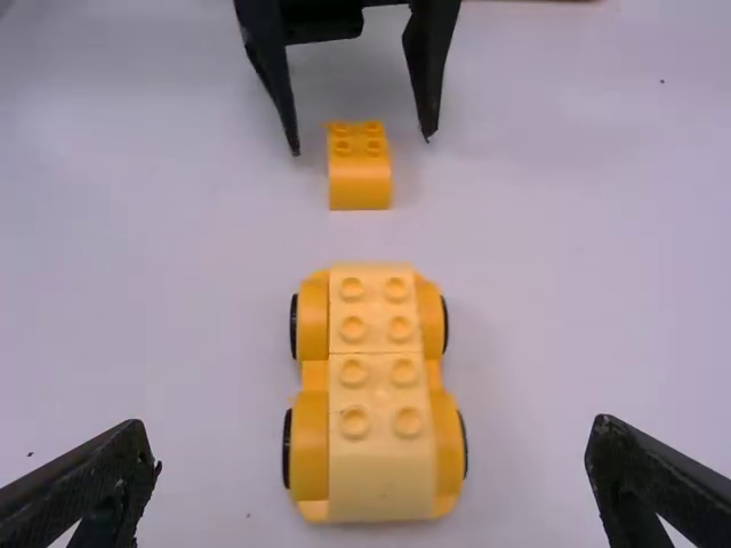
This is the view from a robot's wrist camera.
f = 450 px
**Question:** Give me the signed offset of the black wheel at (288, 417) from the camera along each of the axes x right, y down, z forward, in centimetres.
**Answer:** (-2.7, 4.7, 15.2)

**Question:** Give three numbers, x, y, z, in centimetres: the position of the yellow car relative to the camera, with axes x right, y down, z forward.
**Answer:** (0.2, 4.9, 13.3)

